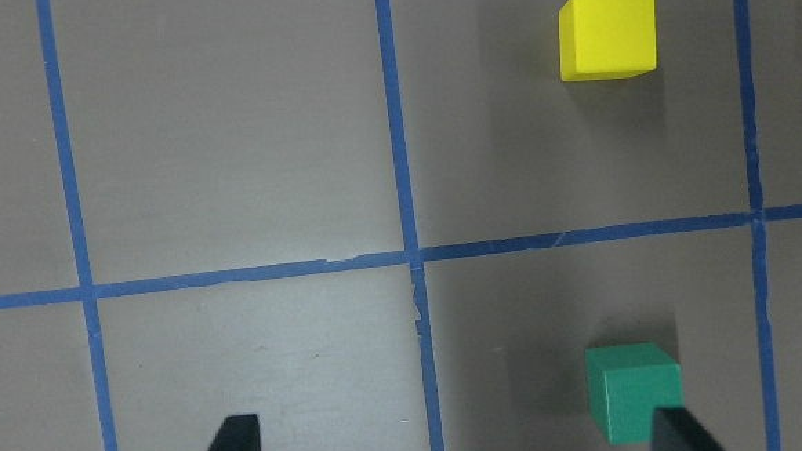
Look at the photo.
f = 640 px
State the distance between the gripper fingertips and the yellow cube seen at [608, 35].
Approximately 302 mm
State the distance between the gripper fingertips and the green cube seen at [634, 393].
Approximately 291 mm
